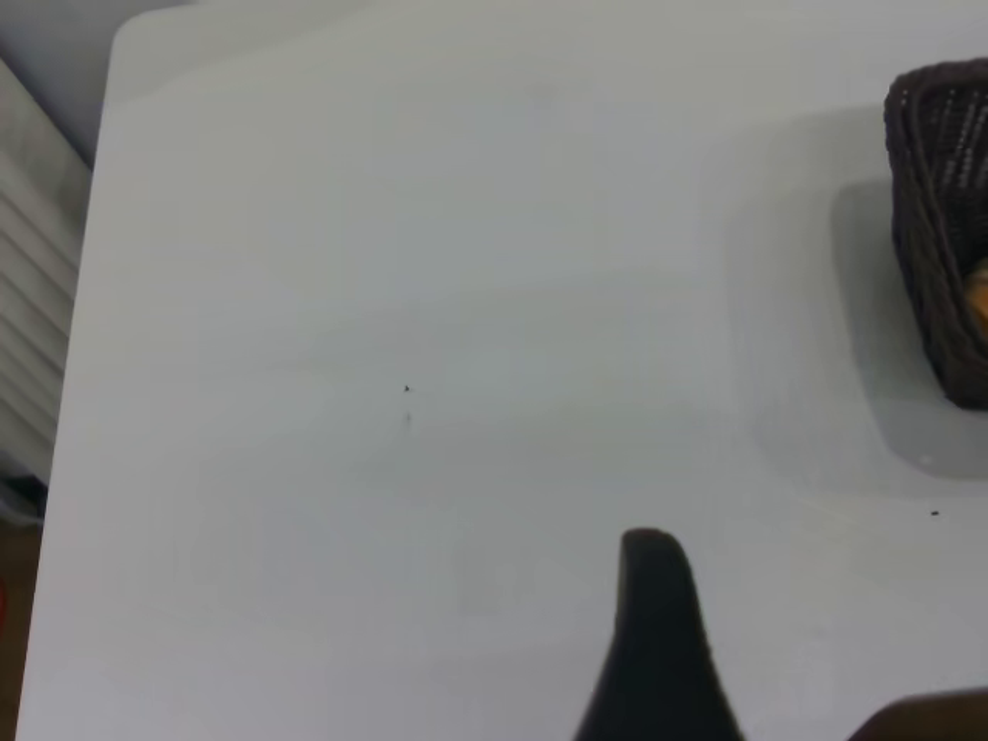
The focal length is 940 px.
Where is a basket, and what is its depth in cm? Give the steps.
Position in the image: (944, 233)
Edges: (935, 65), (935, 375)
Size in pixels = 375 - 65 = 310 px
Physical size ≈ 16.6 cm
Depth = focal length · physical size / size in pixels = 940 · 16.6 / 310 = 50.3 cm
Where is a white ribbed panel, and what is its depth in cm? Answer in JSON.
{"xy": [31, 295], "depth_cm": 107.8}
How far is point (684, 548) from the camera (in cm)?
49.9
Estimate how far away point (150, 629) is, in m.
0.51
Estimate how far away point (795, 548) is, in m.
0.49
